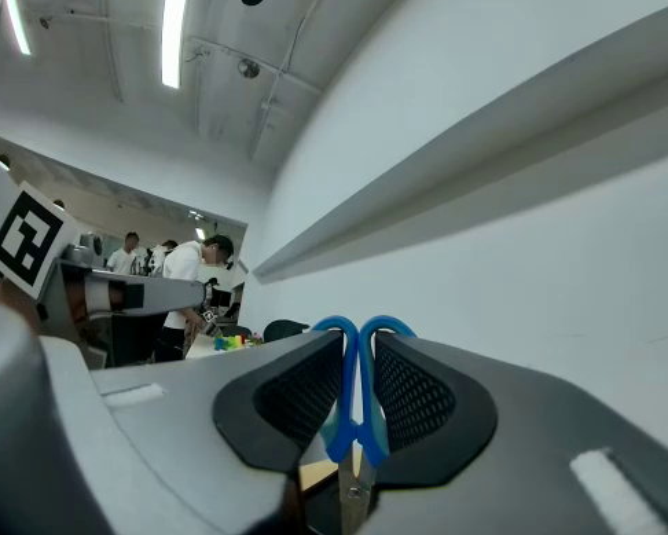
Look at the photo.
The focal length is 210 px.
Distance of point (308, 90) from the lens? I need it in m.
The depth is 1.514m.

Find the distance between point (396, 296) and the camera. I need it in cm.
About 59.4cm from the camera.

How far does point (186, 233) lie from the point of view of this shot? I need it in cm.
Close to 599.7cm.

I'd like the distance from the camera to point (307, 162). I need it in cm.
That's 123.2cm.

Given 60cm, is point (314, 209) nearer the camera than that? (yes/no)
no

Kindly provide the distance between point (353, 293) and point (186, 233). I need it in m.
The distance is about 7.189m.

